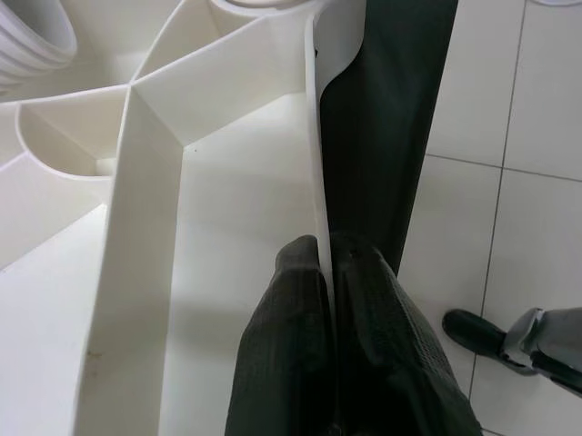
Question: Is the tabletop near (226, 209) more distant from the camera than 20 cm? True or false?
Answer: False.

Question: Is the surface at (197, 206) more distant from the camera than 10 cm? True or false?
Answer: True.

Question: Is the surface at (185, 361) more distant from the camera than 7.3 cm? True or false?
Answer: True.

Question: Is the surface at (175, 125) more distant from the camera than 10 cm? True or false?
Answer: True.

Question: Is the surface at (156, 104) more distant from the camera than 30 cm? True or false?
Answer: False.

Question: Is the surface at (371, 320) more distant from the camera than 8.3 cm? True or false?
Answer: False.

